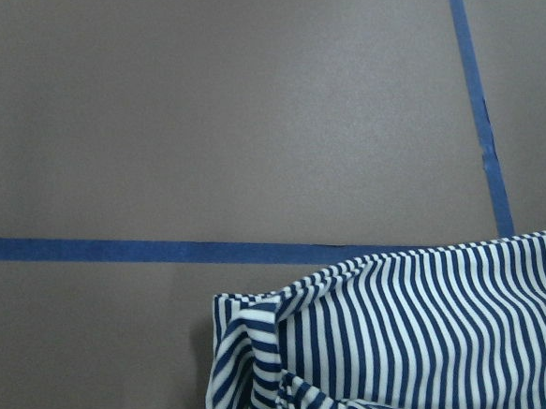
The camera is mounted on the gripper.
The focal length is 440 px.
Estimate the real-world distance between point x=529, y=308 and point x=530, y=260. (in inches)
It's about 1.0 in.
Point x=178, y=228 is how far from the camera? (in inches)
Roughly 7.9 in from the viewpoint.
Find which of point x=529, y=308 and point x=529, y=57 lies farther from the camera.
I'd go with point x=529, y=57.
